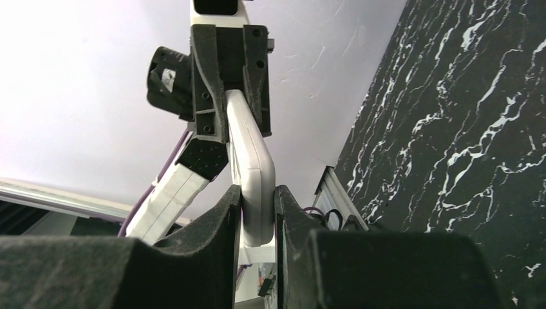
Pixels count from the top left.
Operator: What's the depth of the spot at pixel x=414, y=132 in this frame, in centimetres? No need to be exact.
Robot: Roughly 48 centimetres.
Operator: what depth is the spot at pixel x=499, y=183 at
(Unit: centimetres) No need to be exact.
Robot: The depth is 31 centimetres.
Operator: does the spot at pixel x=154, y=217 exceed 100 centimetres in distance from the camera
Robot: No
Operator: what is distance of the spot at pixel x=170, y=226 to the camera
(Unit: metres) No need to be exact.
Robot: The spot at pixel x=170, y=226 sits about 0.43 metres away.
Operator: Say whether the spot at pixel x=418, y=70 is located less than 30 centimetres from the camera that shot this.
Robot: No
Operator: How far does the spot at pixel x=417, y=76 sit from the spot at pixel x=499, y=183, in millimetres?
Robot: Somewhere around 269 millimetres.
